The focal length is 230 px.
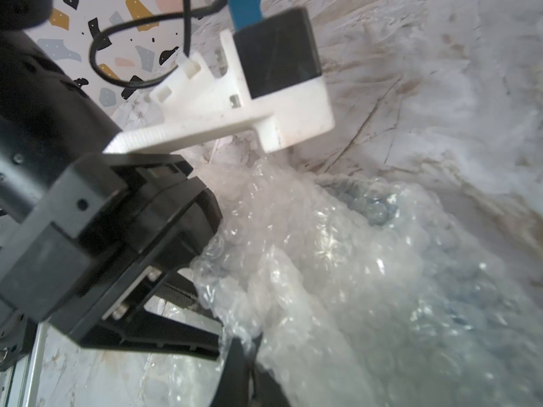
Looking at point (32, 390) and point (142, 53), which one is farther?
point (142, 53)

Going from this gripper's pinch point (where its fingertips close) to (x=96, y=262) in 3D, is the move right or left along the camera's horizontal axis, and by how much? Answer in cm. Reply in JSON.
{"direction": "left", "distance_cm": 4.3}

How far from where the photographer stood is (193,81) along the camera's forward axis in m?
0.099

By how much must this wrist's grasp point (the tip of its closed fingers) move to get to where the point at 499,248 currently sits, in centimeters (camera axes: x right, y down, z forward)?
(11.3, -3.1, 2.2)

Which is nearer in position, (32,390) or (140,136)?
(140,136)

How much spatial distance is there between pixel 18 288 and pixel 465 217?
0.182m

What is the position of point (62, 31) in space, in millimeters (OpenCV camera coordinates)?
(-360, -277, 354)

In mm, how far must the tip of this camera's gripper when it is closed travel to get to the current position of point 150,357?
127

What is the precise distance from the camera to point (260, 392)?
6.1 cm

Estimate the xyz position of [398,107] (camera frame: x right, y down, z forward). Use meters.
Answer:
(0.085, -0.061, 0.164)

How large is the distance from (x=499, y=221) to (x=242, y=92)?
13.3cm

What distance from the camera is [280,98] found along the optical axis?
90 millimetres

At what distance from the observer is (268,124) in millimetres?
94

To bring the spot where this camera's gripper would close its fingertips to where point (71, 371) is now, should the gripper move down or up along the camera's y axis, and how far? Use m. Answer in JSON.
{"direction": "down", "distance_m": 0.097}

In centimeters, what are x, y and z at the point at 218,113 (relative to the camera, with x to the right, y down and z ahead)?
(-2.1, -3.3, 8.7)

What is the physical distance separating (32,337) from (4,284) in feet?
0.976

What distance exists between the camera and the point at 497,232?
0.391 ft

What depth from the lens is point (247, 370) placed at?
6.8 centimetres

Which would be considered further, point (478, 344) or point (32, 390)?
point (32, 390)

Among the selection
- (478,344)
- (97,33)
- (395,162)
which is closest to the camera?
(478,344)

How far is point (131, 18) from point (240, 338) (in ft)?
1.717

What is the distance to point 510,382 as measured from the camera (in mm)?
99

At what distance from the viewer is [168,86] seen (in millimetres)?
99

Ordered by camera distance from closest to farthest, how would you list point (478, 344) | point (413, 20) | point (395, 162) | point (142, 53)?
1. point (478, 344)
2. point (395, 162)
3. point (413, 20)
4. point (142, 53)

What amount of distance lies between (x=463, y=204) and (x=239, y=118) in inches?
4.83

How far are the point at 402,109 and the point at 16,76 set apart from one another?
0.653 ft

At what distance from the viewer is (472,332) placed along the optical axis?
0.106 m
